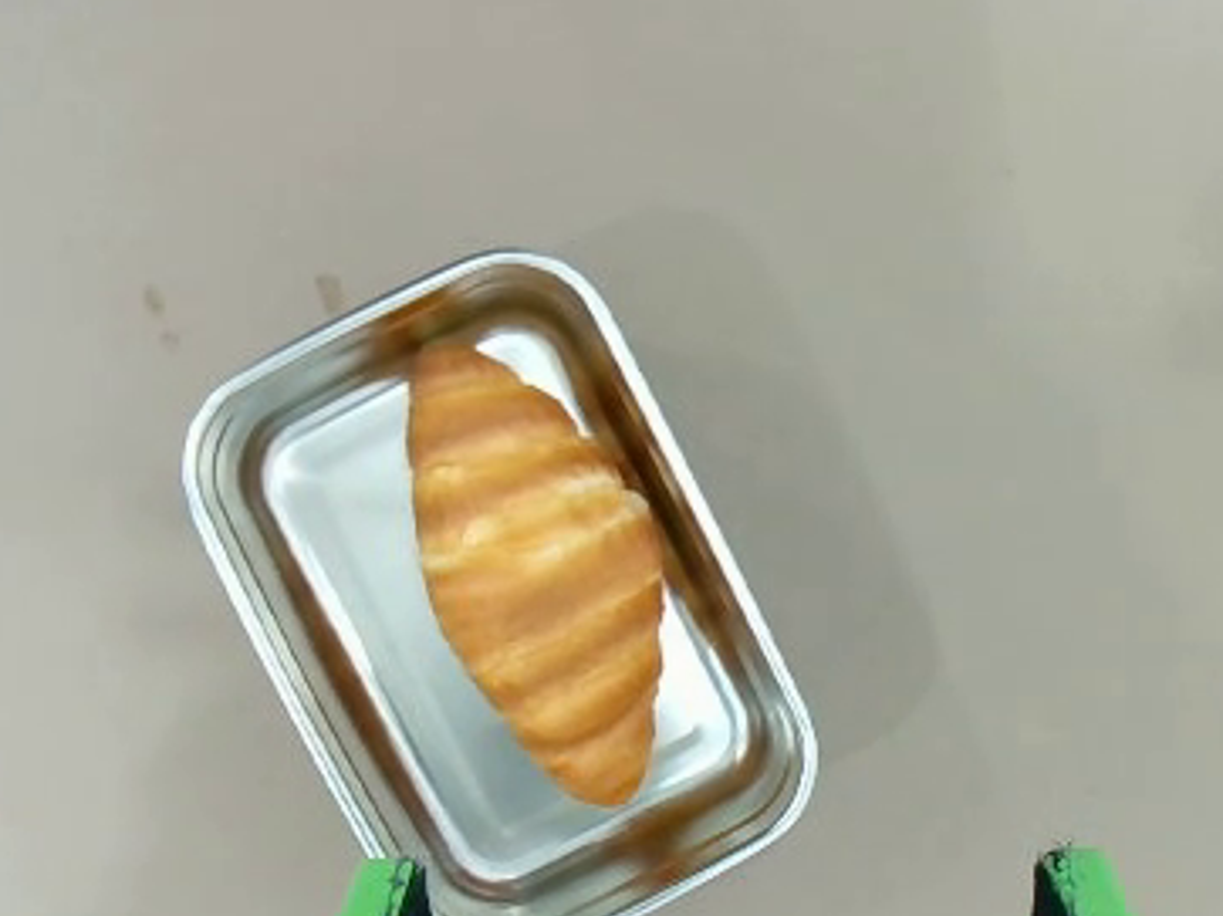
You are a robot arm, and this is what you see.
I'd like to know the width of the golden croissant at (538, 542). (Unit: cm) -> 6.8 cm
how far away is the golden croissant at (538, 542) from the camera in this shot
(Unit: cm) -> 33.8 cm
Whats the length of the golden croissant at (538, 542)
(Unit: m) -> 0.122 m
